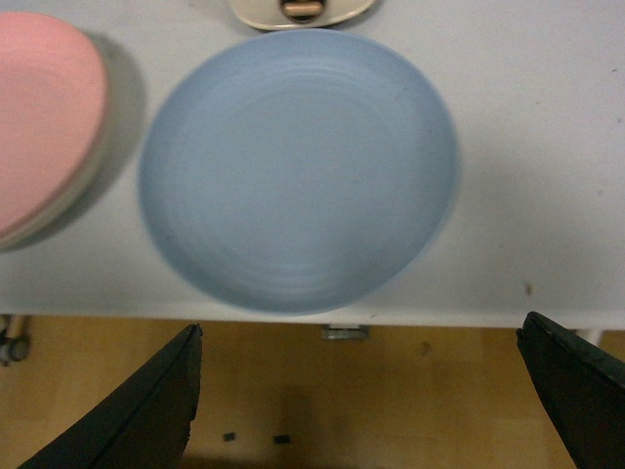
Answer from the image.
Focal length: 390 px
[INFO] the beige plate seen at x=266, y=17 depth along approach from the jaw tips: 28.9 cm.
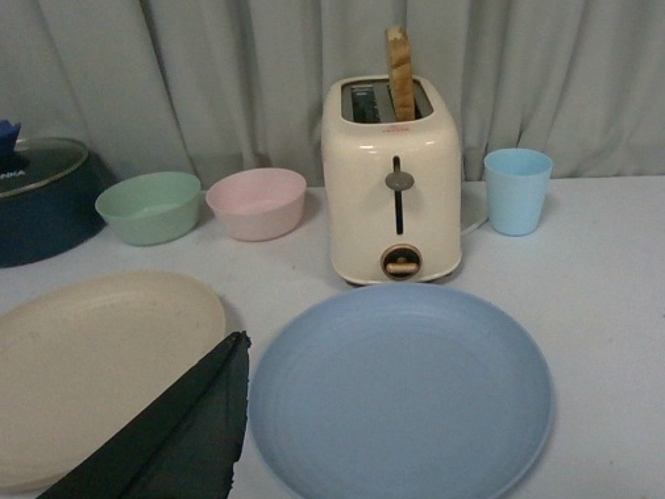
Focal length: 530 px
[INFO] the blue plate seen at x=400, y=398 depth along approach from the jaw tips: 20.7 cm.
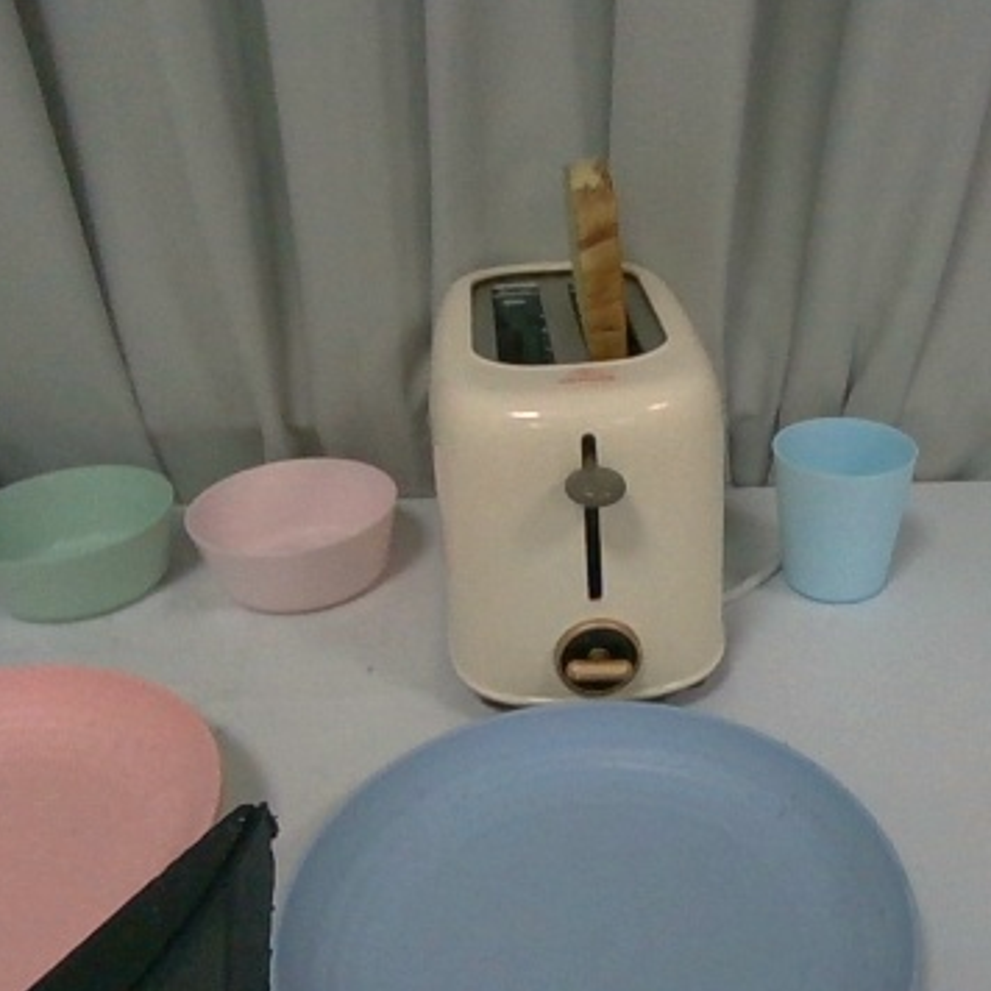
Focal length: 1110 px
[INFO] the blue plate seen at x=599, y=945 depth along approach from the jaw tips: 20.7 cm.
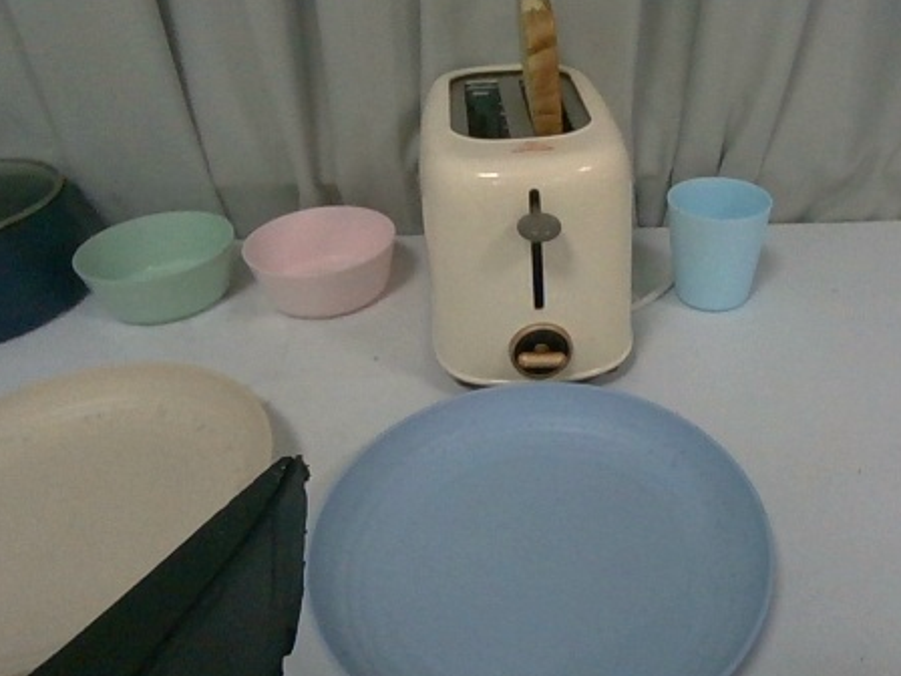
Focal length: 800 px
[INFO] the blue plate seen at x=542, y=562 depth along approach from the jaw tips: 20.3 cm.
